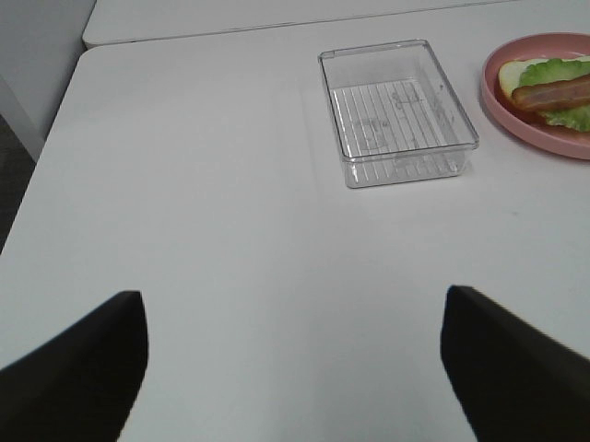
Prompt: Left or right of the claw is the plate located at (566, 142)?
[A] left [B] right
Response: [B] right

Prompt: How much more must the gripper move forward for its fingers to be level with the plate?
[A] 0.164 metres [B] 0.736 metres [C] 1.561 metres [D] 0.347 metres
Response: [D] 0.347 metres

